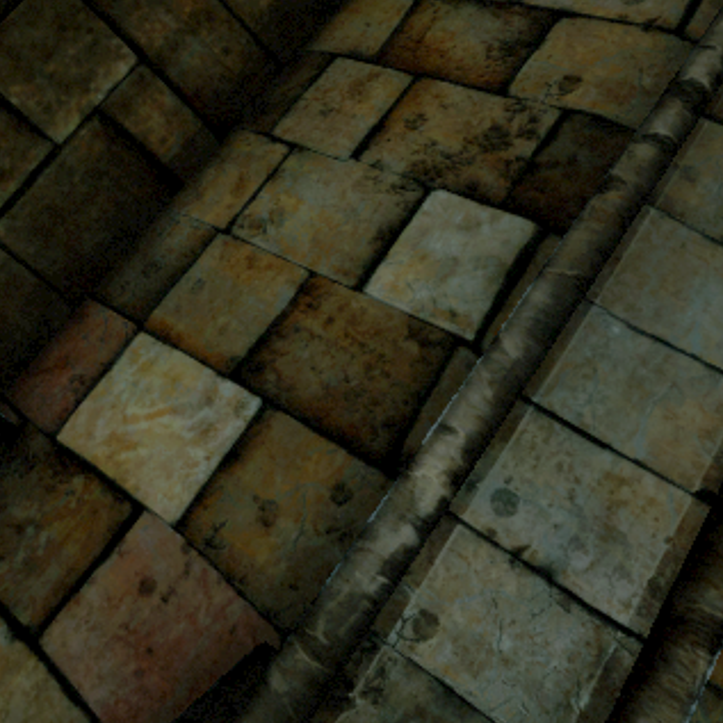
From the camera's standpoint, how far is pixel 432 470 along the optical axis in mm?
1607

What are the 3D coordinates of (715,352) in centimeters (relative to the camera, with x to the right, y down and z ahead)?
(79, -3, 167)

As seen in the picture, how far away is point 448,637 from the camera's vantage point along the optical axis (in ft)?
4.99

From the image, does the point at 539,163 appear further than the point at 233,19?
No

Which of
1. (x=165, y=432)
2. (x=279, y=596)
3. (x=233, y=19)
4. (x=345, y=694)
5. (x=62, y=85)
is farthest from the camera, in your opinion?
(x=233, y=19)

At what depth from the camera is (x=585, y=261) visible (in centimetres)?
174

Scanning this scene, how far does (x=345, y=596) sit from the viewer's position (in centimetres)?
154

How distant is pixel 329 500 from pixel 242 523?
250 mm

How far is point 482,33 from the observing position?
2.62 metres

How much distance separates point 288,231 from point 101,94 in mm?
861

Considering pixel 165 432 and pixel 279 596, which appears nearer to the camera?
pixel 279 596

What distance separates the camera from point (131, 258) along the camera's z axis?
261 cm

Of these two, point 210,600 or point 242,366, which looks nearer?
point 210,600

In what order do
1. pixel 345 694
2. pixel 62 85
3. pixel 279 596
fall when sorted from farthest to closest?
pixel 62 85, pixel 279 596, pixel 345 694

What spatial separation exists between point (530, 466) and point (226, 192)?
1551mm

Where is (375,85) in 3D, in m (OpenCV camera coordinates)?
(0.05, -1.03, 2.65)

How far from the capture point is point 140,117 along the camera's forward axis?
8.54ft

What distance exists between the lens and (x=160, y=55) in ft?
8.58

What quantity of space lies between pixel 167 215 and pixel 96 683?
156 cm

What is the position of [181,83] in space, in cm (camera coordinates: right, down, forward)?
(-68, -106, 267)

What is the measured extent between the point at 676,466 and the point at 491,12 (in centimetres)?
186

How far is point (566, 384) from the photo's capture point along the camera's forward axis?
168 centimetres

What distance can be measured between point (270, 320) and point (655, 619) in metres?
1.33
